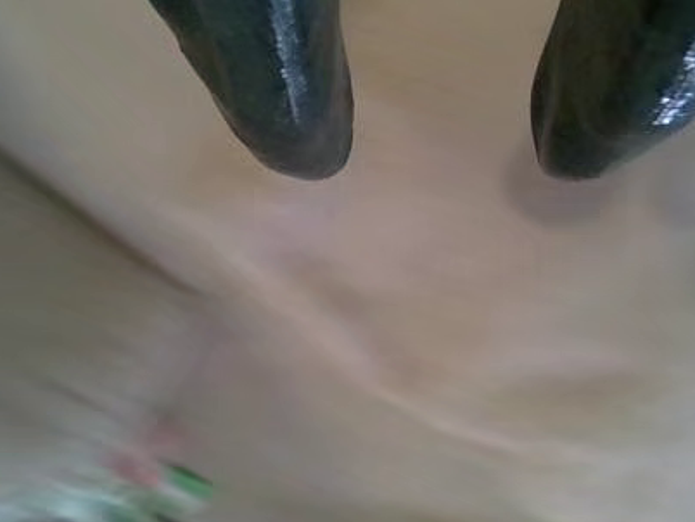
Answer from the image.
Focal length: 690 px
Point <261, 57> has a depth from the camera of 7 cm.
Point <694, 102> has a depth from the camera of 7 cm.
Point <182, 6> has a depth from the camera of 6 cm.
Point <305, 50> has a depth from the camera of 7 cm.
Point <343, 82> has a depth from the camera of 8 cm.
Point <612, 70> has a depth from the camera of 7 cm.
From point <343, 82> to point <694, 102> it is 4 cm.
